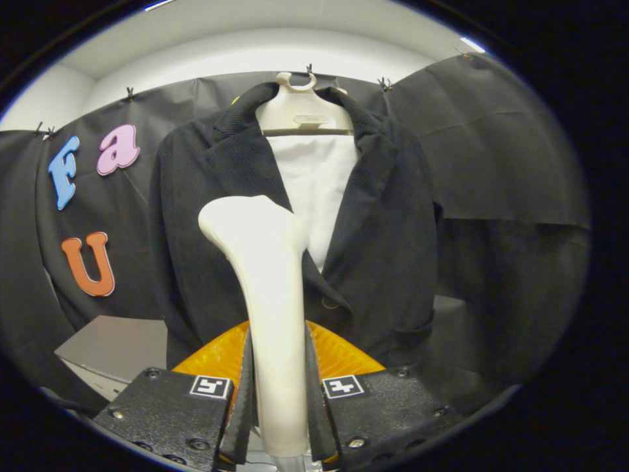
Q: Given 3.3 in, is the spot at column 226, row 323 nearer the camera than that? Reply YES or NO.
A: NO
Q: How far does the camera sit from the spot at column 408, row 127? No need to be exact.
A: 29 in
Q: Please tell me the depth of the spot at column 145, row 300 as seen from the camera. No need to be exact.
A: 21 in
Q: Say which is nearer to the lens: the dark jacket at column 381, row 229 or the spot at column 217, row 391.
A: the spot at column 217, row 391
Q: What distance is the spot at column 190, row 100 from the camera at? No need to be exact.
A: 20 in
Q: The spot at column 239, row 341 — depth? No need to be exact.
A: 4 in
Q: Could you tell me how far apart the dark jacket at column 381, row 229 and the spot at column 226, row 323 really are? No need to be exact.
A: 9 in
